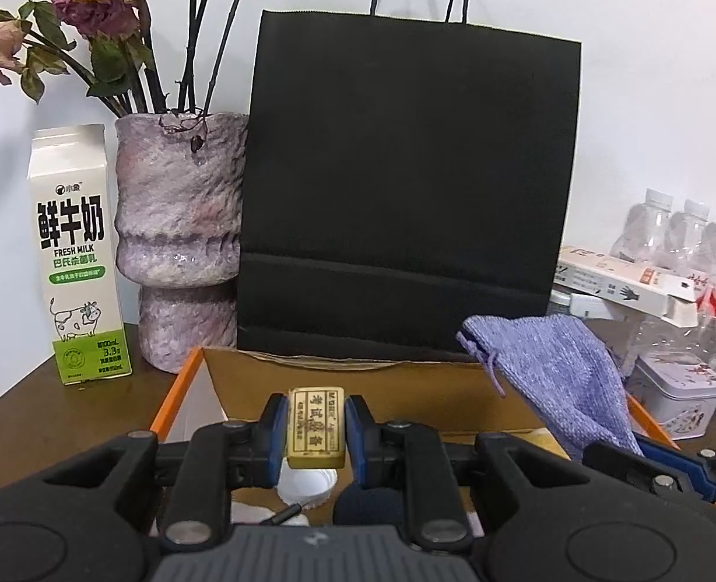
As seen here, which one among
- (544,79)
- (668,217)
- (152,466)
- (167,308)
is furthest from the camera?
(668,217)

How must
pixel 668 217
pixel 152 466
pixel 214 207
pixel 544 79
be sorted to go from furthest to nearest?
1. pixel 668 217
2. pixel 214 207
3. pixel 544 79
4. pixel 152 466

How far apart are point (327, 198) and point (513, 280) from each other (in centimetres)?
15.7

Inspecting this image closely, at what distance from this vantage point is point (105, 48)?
276 millimetres

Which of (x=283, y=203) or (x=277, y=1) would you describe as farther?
(x=277, y=1)

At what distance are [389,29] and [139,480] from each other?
319 millimetres

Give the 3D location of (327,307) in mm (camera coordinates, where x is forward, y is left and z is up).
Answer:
(348, 24, -13)

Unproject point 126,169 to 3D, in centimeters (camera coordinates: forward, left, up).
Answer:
(31.0, 18.7, 10.1)

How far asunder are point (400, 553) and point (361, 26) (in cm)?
32.7

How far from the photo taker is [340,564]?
5.2 cm

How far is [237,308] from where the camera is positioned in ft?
1.157

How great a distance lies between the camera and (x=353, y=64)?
29.1 centimetres

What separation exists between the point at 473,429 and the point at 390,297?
0.432 ft

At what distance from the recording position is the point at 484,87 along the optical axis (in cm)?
28.4

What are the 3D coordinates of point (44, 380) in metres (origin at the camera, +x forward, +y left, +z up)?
(0.332, 0.298, -0.086)

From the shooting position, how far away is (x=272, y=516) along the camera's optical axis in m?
0.214

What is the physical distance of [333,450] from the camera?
0.124 meters

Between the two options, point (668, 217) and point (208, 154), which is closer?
point (208, 154)

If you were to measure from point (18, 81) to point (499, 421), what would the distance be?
2.288 ft

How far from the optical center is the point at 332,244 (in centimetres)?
33.3

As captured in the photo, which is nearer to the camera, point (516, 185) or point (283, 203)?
point (516, 185)

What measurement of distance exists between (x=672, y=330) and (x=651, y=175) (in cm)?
17.1

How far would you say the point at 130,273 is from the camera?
1.103 feet
